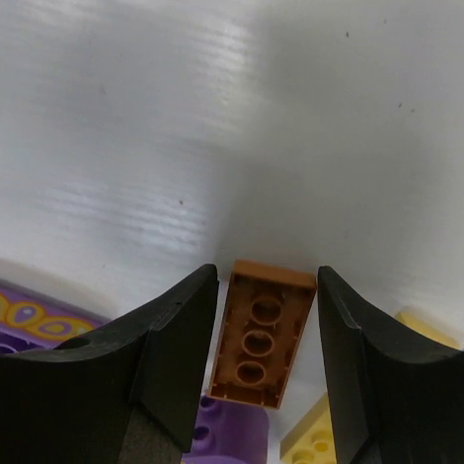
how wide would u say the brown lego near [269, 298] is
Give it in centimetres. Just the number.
3.1
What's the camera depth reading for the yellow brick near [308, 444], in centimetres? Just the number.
18.2
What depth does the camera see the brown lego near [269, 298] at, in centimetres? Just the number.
14.4
